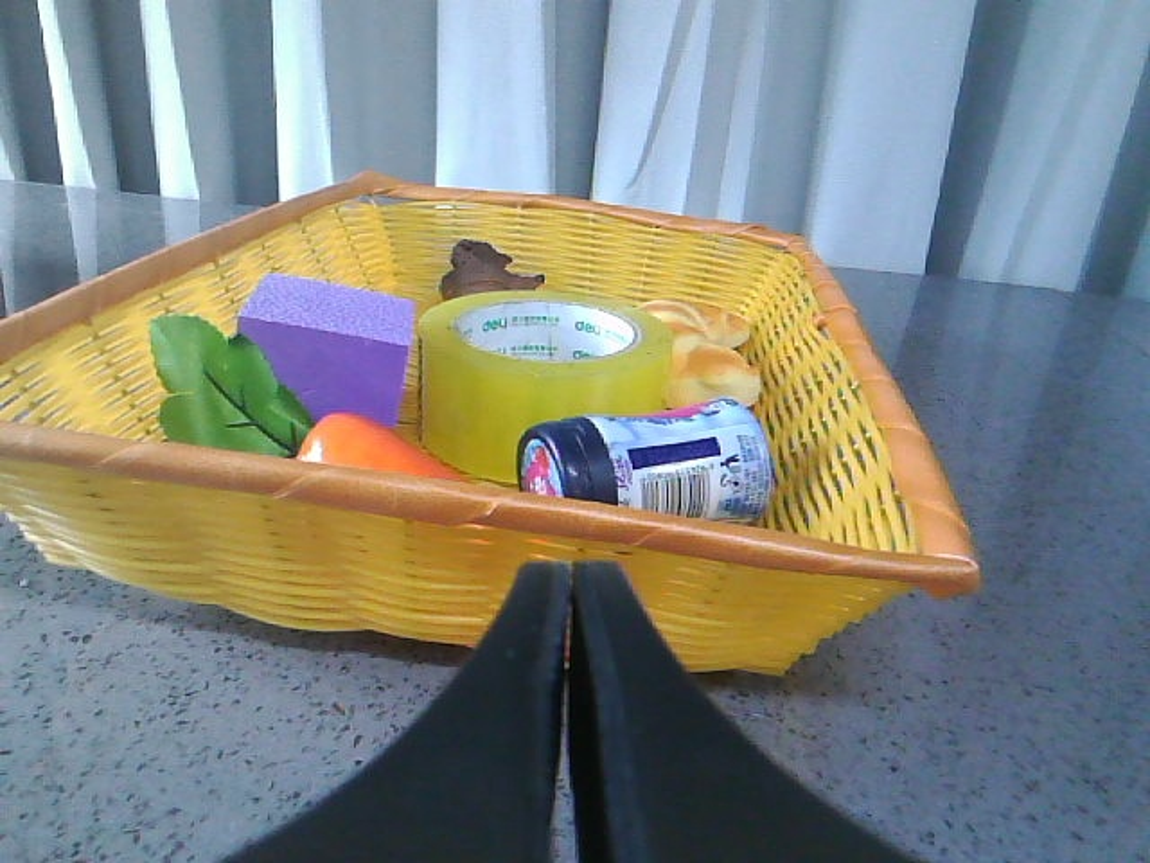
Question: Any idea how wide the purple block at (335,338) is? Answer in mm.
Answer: About 55mm.

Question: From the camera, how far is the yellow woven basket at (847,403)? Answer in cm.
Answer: About 32.9cm.

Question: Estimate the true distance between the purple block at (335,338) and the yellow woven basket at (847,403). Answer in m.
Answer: About 0.189m.

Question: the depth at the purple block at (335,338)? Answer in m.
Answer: About 0.319m.

